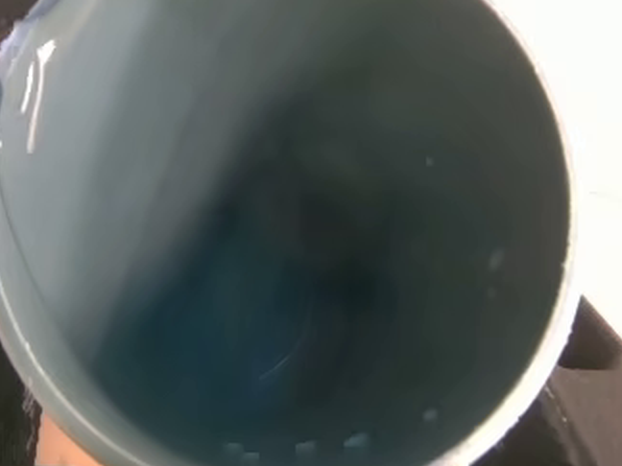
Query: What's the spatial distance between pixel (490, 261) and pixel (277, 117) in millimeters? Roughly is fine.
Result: 44
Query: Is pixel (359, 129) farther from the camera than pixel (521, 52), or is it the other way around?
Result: pixel (359, 129)
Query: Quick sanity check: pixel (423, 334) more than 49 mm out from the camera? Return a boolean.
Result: True
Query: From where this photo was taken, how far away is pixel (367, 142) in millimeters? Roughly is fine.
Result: 110
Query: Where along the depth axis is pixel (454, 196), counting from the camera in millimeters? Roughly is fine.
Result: 98
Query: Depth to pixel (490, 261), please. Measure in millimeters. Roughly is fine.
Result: 91
